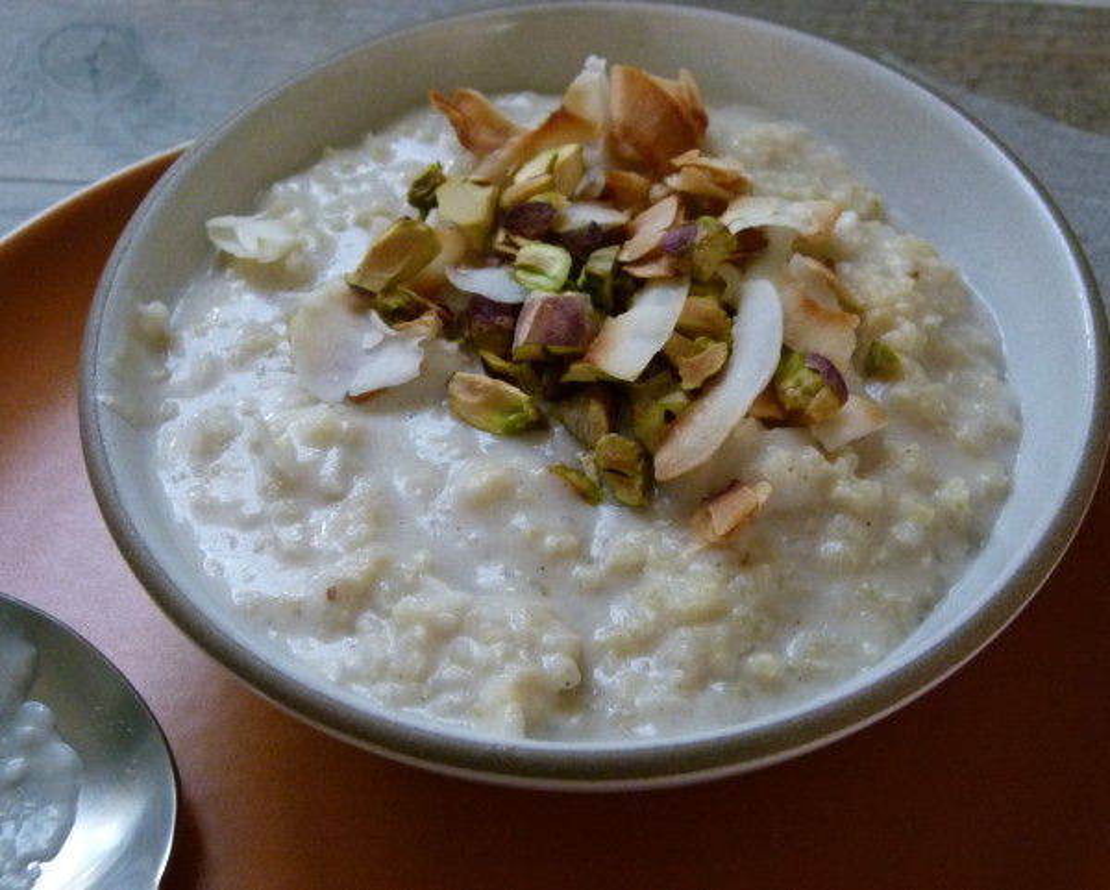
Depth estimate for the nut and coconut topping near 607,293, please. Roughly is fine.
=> 0.30m.
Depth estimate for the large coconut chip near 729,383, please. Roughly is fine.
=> 0.28m.
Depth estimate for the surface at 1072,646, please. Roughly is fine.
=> 0.29m.
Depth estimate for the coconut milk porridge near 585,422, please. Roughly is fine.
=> 0.28m.
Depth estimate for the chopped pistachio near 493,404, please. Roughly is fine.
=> 0.29m.
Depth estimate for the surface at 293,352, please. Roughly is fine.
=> 0.29m.
